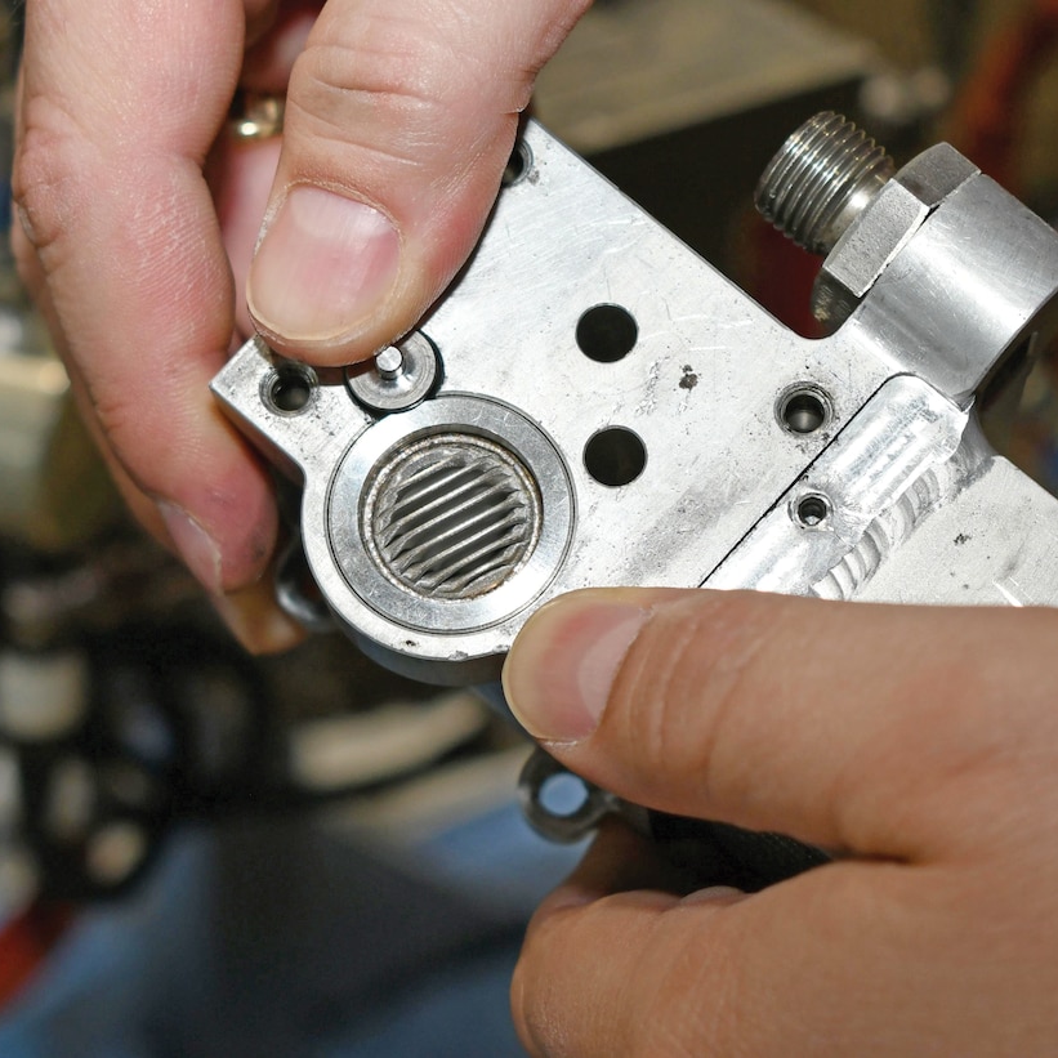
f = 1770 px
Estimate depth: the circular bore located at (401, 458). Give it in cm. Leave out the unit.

22.6

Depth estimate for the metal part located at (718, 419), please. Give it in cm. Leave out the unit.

22.2

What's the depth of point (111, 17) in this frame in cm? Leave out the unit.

24.4

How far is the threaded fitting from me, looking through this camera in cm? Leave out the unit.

22.5

